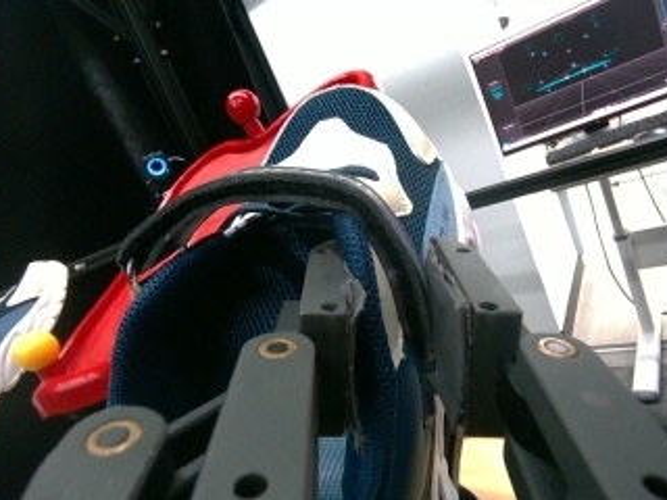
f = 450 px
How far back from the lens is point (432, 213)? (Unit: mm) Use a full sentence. From where the picture was taken, point (432, 213) is about 143 millimeters away.
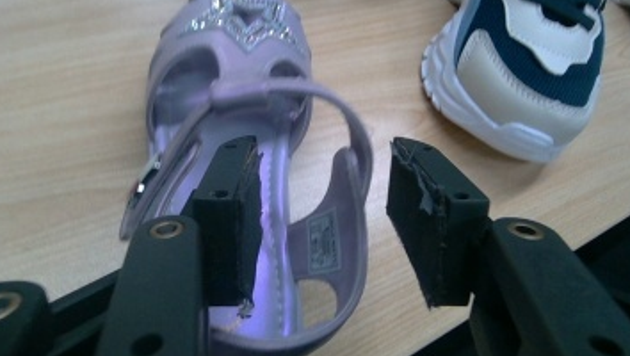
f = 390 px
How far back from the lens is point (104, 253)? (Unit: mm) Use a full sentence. From where the picture was taken, point (104, 253) is about 135 millimeters away.
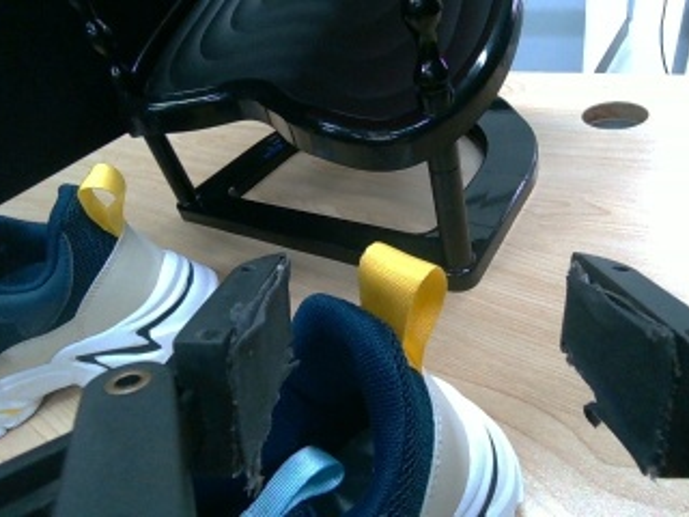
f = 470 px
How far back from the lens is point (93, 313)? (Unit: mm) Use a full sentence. From where the picture was taken, point (93, 313) is about 252 millimeters away.
